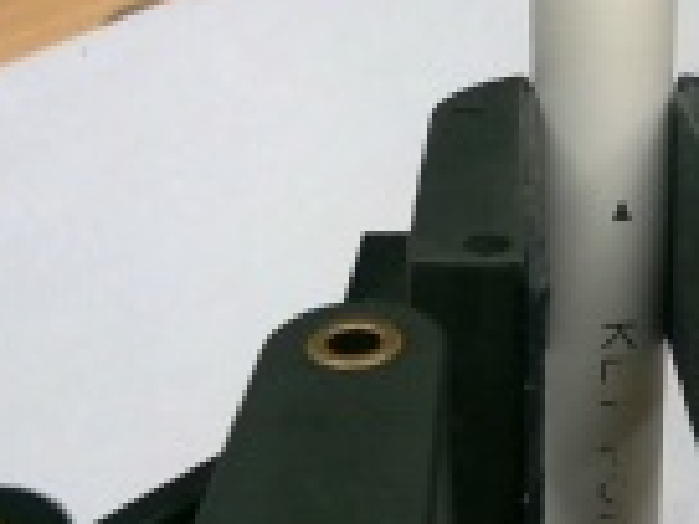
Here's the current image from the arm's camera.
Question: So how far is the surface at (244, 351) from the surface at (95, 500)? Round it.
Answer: 2 inches

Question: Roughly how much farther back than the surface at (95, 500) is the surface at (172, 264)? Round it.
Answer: 2 inches

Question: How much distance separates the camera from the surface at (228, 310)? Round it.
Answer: 12 inches

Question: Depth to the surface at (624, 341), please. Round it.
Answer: 4 inches

